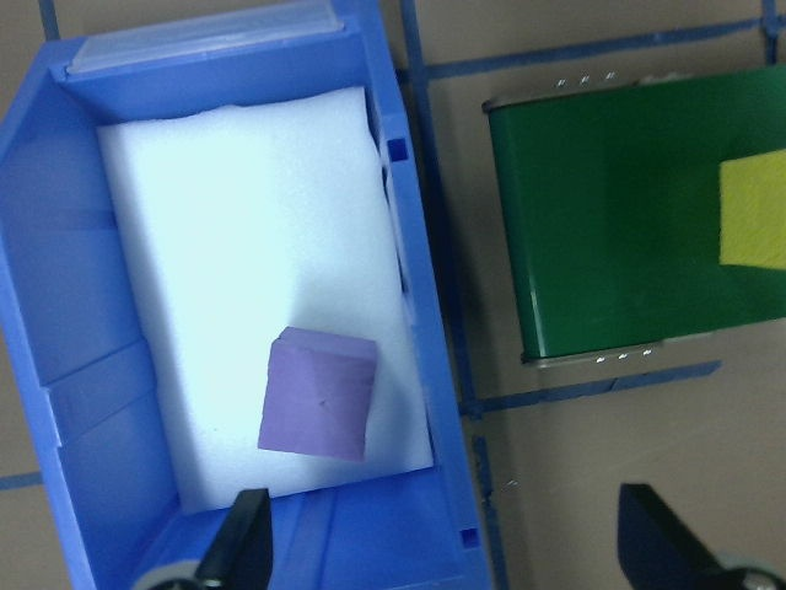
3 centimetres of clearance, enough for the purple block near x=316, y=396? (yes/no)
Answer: No.
